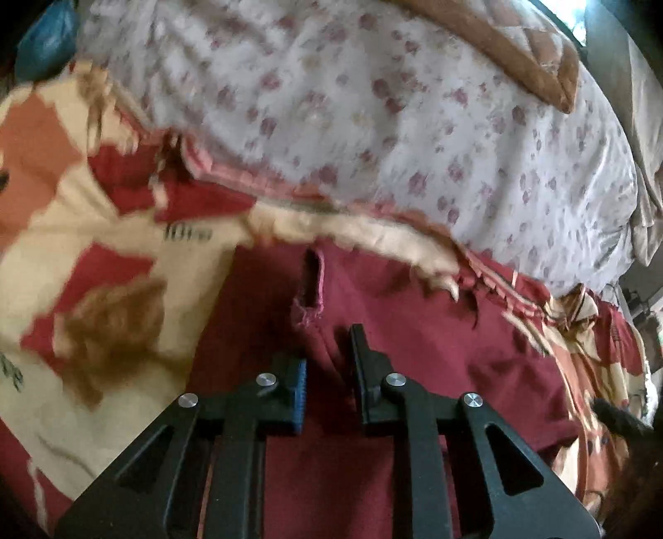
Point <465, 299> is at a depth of 282 mm.
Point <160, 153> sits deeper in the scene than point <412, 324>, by 32 mm.
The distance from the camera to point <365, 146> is 272 mm.
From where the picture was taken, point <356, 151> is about 274 mm away.
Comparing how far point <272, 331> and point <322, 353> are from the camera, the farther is point <272, 331>.
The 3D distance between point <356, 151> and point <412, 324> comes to 202 mm.
